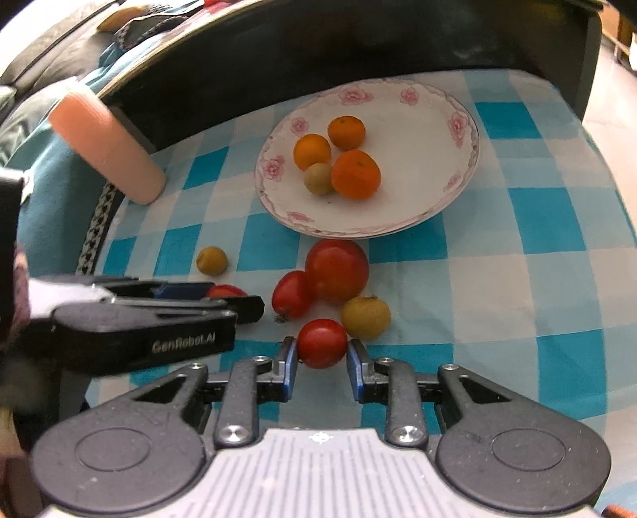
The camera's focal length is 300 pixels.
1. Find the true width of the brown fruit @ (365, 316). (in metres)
Approx. 0.031m.
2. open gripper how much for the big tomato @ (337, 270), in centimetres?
Approx. 4.1cm.
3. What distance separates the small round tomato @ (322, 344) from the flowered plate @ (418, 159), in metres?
Approx. 0.170m.
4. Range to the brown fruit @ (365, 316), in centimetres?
Approx. 17.2cm.
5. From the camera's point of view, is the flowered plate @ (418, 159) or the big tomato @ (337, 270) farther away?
The flowered plate.
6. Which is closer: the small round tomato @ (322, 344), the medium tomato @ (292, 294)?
The small round tomato.
